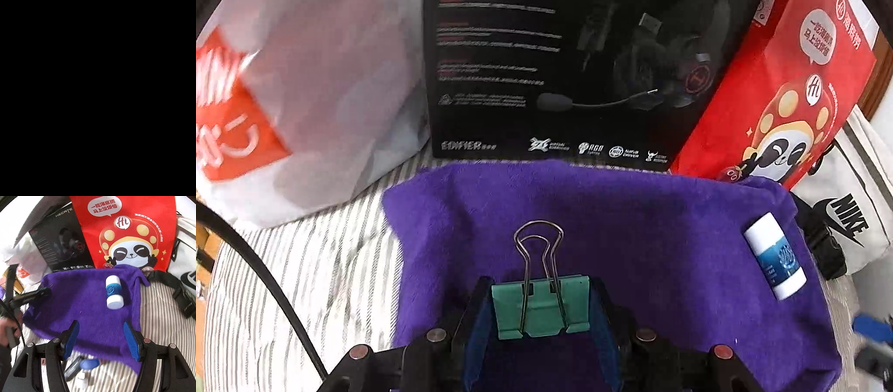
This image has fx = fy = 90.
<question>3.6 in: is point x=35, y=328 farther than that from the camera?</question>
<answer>Yep.</answer>
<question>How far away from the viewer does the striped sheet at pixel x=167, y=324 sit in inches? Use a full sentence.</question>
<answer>The range from the camera to the striped sheet at pixel x=167, y=324 is 6.1 in.</answer>
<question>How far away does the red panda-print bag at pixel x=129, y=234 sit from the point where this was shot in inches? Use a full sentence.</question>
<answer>The picture puts the red panda-print bag at pixel x=129, y=234 at a depth of 6.7 in.</answer>
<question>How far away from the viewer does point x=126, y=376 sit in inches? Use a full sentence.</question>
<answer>The estimated depth of point x=126, y=376 from the camera is 4.6 in.</answer>
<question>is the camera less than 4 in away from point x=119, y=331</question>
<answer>Nope.</answer>
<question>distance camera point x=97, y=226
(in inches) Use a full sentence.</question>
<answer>From the viewpoint of this photo, point x=97, y=226 is 6.9 in away.</answer>
